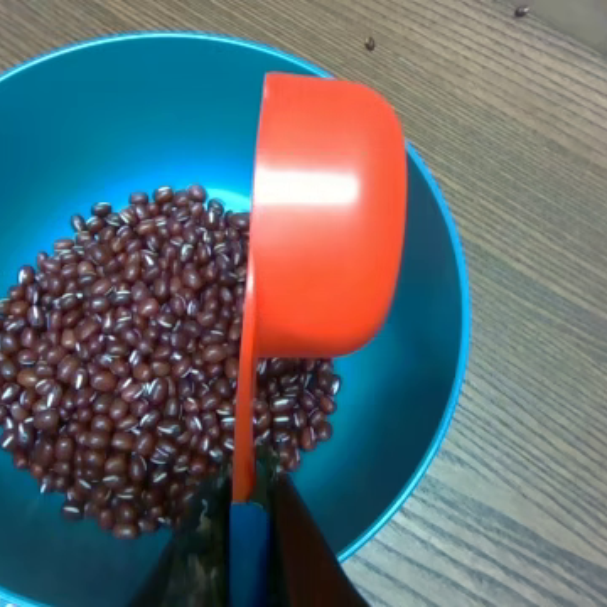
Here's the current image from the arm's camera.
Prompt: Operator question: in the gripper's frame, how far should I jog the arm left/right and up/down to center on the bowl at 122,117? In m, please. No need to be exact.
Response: Left 0.05 meters; up 0.05 meters.

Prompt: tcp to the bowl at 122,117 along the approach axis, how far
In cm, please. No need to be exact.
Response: 13 centimeters.

